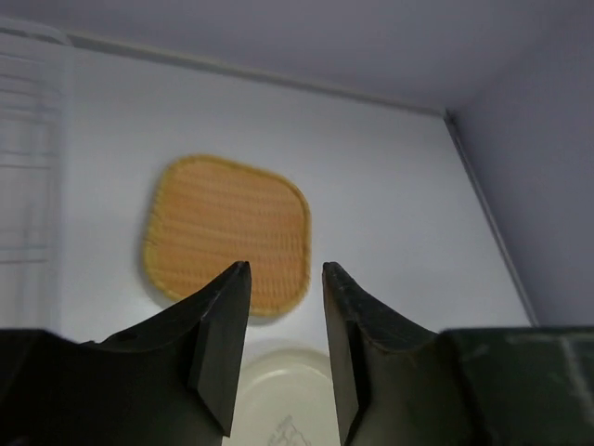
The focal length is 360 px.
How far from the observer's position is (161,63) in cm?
53.3

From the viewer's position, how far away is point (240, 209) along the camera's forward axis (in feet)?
1.52

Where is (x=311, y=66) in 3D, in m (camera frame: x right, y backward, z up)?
(0.021, -0.643, 0.287)

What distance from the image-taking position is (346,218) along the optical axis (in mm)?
546

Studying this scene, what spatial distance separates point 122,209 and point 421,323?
1.391 ft

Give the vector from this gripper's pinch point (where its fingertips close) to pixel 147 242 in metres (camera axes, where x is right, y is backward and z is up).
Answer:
(-0.159, -0.242, 0.000)

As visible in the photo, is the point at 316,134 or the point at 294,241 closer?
the point at 294,241

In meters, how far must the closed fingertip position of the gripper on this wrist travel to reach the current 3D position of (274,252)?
0.30

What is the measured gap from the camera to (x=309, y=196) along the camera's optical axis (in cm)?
53.5

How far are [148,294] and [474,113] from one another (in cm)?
74.6

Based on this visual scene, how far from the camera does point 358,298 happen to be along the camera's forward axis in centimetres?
10.0

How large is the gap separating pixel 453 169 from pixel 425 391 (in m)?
0.76

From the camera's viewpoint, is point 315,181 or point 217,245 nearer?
point 217,245

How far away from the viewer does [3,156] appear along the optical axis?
382 mm

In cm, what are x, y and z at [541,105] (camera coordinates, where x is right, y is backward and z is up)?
(44.8, -66.6, 22.7)

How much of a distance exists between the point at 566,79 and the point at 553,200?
8.30 inches

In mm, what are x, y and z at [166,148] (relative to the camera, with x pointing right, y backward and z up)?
(-172, -469, 104)

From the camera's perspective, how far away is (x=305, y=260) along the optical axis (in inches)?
18.11

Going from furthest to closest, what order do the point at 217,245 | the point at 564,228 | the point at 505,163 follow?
the point at 505,163, the point at 564,228, the point at 217,245

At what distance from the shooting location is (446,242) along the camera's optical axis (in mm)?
619

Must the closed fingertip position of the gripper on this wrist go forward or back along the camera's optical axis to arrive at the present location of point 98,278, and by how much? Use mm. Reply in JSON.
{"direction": "forward", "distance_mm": 221}

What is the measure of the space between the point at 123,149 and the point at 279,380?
33.2 cm

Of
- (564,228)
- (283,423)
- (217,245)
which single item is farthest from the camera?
(564,228)

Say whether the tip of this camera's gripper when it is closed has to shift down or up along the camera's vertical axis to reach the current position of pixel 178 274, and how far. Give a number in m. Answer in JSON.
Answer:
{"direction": "down", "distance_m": 0.034}

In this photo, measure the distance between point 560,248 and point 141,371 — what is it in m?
0.77

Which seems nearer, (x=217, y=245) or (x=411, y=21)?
(x=217, y=245)

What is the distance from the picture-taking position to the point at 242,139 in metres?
0.53
